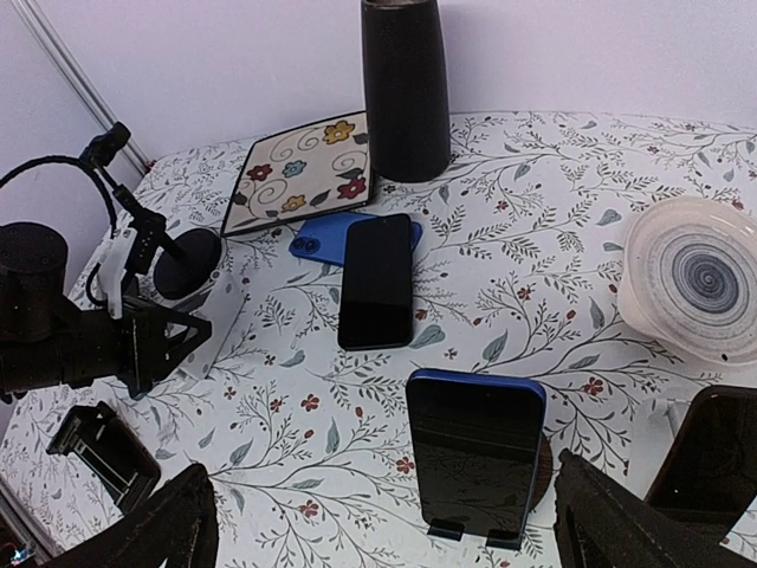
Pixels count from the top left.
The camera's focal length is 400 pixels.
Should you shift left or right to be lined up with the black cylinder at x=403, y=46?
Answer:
Right
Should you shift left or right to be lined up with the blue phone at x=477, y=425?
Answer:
Right
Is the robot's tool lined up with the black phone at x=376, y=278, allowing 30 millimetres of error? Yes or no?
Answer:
No
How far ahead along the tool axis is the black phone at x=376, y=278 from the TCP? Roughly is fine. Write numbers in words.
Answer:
Two hundred ninety-three millimetres
